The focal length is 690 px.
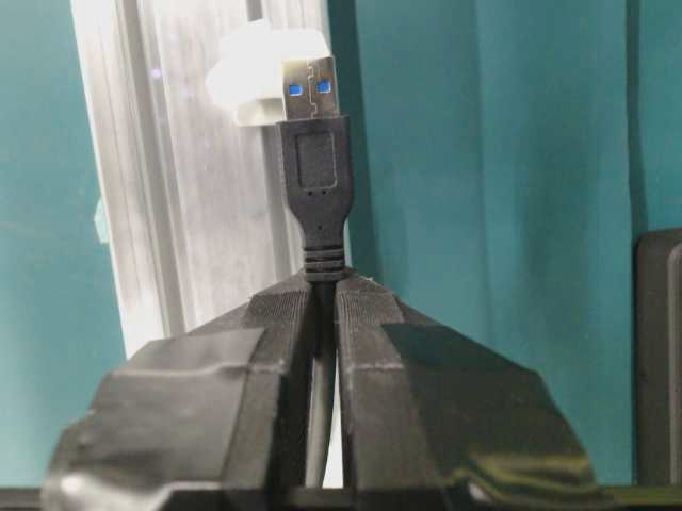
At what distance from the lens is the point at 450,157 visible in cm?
19.5

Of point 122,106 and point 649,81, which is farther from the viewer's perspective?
point 649,81

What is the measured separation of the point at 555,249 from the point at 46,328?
14.8cm

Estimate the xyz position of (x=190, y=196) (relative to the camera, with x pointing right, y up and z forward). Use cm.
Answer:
(-3.7, 1.8, 17.5)

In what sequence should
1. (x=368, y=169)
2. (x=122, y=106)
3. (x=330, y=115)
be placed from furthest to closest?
1. (x=368, y=169)
2. (x=122, y=106)
3. (x=330, y=115)

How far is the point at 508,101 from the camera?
0.631 ft

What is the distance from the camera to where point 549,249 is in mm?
202

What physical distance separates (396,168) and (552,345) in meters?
0.071

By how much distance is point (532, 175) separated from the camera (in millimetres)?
197

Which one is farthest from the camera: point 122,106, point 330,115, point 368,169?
point 368,169

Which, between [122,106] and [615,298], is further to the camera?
[615,298]

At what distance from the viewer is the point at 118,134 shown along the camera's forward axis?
170 millimetres

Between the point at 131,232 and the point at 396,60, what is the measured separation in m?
0.084

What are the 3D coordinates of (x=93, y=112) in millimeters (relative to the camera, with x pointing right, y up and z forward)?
(-59, 37, 169)

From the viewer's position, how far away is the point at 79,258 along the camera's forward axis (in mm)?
193

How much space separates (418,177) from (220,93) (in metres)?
0.061

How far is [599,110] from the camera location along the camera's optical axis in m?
0.194

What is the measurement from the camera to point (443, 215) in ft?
0.650

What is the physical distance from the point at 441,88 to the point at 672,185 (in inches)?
2.94

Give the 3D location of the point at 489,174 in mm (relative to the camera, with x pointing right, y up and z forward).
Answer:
(43, 26, 196)

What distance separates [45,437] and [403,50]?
15.1 centimetres

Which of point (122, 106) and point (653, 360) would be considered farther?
point (653, 360)

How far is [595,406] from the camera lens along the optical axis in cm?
21.3
